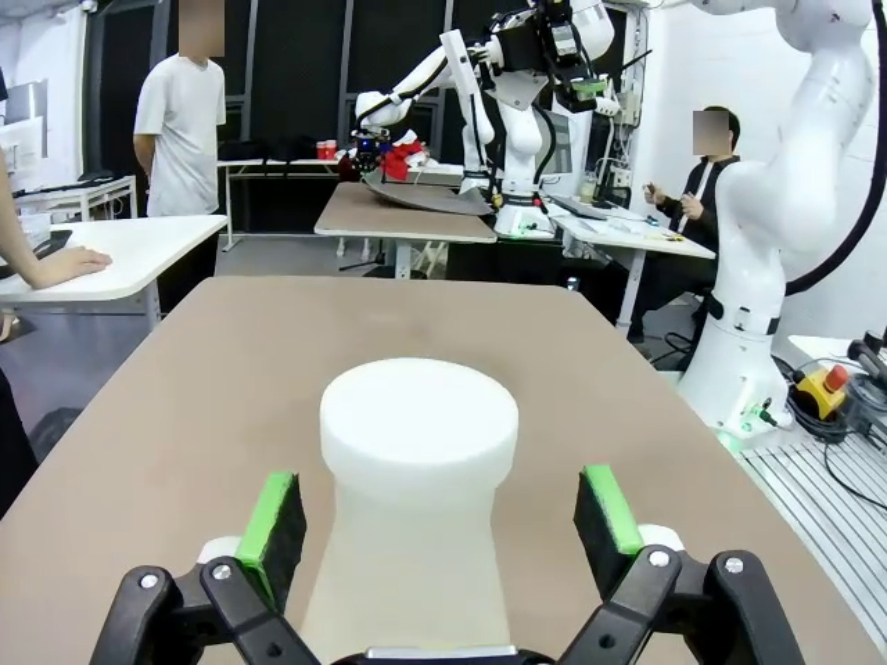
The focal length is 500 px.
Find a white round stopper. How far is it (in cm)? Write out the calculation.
Pixel: (420, 430)
Opposite edges: (322, 431), (516, 431)
Apparent span = 516 - 322 = 194 px
Physical span ≈ 4.5 cm
Distance from the camera = focal length · physical span / apparent span = 500 · 4.5 / 194 = 11.6 cm
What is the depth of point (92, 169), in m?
4.204
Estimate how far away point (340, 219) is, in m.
1.725
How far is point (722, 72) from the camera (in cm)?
295.3
